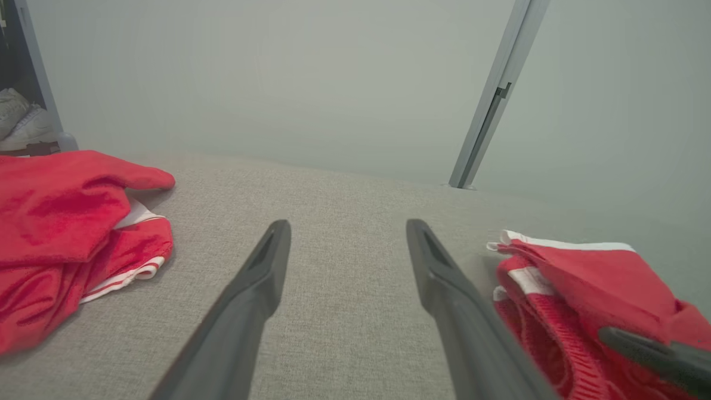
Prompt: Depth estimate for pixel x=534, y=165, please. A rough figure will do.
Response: Roughly 76 cm from the viewpoint.

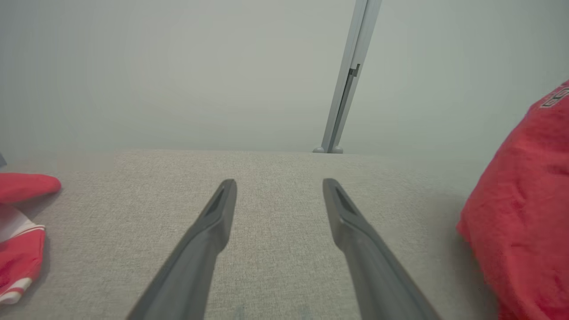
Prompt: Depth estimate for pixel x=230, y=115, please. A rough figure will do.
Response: Roughly 63 cm from the viewpoint.

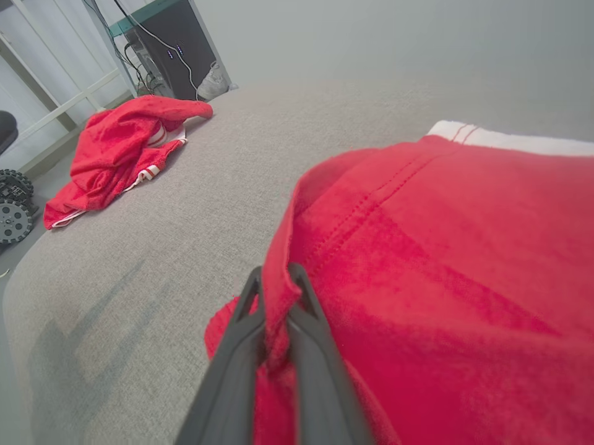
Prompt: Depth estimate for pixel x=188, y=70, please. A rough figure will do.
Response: Roughly 158 cm from the viewpoint.

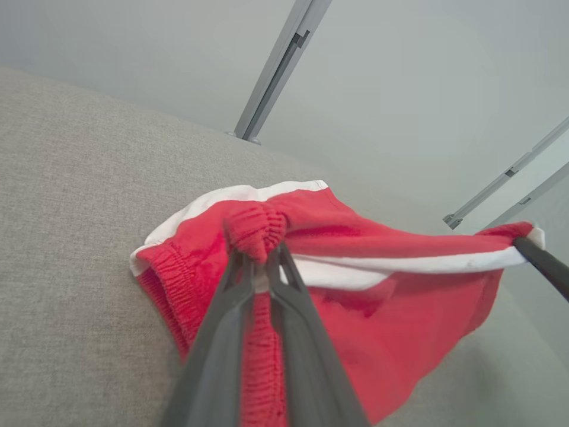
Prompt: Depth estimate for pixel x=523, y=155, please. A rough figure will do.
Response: Roughly 108 cm from the viewpoint.

